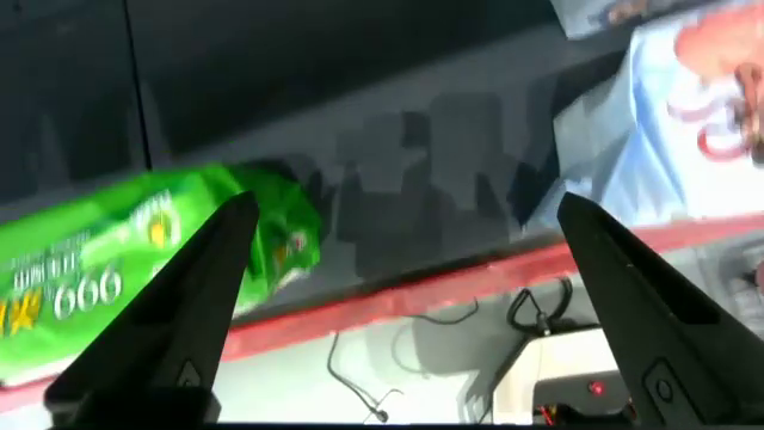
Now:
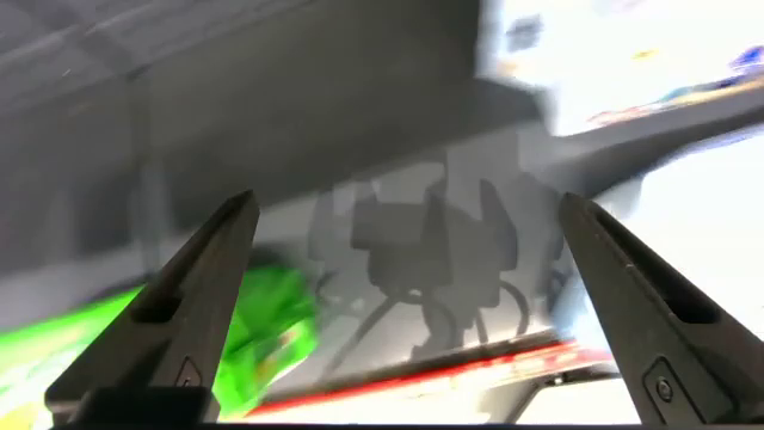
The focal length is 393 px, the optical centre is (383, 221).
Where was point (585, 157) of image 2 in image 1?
[595, 62]
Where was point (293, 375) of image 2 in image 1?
[303, 285]
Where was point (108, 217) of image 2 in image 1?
[102, 141]
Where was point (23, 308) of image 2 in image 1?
hidden
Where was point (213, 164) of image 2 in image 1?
[212, 82]
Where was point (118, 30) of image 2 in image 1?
out of view
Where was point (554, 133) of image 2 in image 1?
[564, 39]
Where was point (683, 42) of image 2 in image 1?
out of view
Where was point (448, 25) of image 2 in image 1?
out of view
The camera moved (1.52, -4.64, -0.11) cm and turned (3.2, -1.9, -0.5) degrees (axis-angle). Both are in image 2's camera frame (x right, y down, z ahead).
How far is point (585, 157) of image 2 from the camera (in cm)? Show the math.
In image 1: (595, 62)
Lens distortion: small
With the camera's turn undone = (595, 62) rotated by (-3.2, 1.9, 0.5) degrees = (609, 86)
Parallax in y = 86 - 157 = -71 px
Pixels from centre = 86 - 221 = -135 px
Depth = (focal length * move down - pixels from centre * move ahead) / parallax = (393 * (-4.64) - (-135) * (-0.11)) / (-71) = (-1823.52 - 14.85) / (-71) = -1838.37 / (-71) = 25.9 cm
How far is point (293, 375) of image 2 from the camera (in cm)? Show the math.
In image 1: (303, 285)
Lens distortion: small
With the camera's turn undone = (303, 285) rotated by (-3.2, 1.9, 0.5) degrees = (315, 307)
Parallax in y = 307 - 375 = -68 px
Pixels from centre = 307 - 221 = 86 px
Depth = (focal length * move down - pixels from centre * move ahead) / parallax = (393 * (-4.64) - 86 * (-0.11)) / (-68) = (-1823.52 - (-9.46)) / (-68) = -1814.06 / (-68) = 26.7 cm
